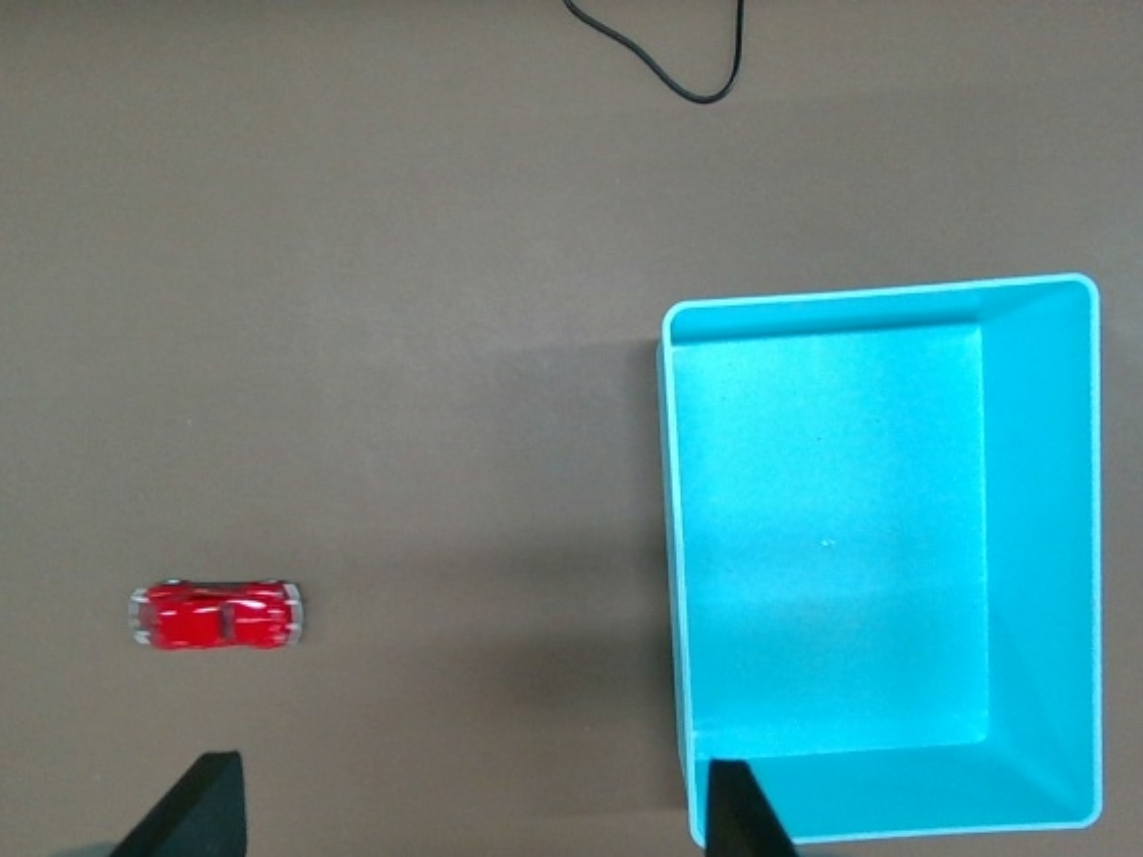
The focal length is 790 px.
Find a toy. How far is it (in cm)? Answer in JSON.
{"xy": [216, 615], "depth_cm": 53.4}
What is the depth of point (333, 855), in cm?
57.0
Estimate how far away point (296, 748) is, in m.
0.564
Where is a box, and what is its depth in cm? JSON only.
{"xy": [1080, 550], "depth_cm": 44.9}
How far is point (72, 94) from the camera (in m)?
0.527
